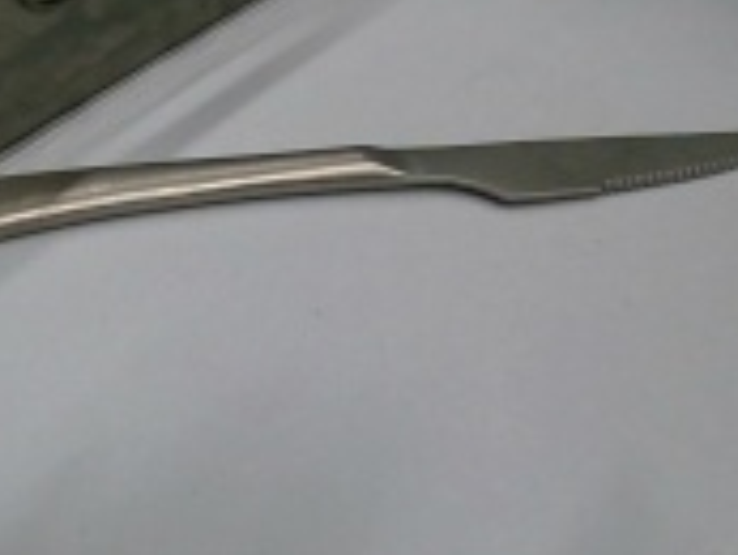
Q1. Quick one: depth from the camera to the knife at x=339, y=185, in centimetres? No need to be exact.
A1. Its depth is about 23 cm.

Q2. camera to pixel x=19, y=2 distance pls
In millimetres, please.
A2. It's roughly 211 mm from the lens.

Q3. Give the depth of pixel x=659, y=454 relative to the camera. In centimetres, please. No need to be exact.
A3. It's about 18 cm away.

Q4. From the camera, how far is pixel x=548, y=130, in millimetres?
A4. 258 mm or so.

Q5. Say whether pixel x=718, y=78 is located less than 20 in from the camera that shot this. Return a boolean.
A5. true

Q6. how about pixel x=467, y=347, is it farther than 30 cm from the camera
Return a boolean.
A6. false

